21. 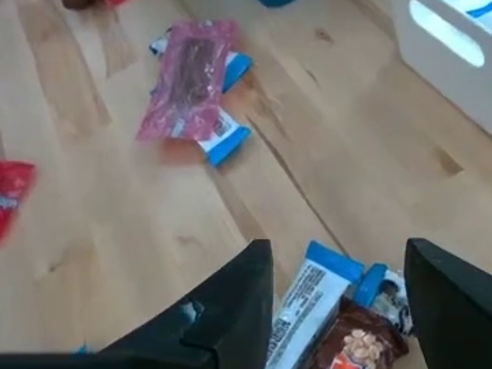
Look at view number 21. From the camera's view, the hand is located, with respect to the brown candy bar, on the left.
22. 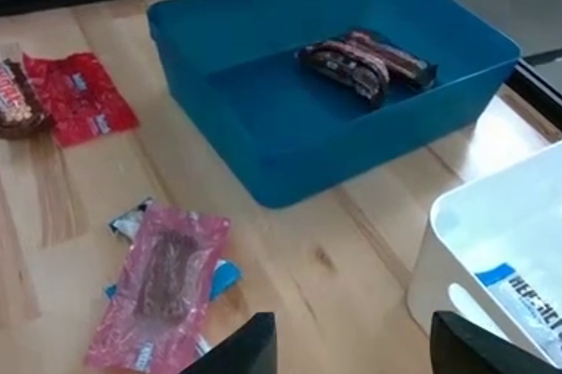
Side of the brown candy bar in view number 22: left.
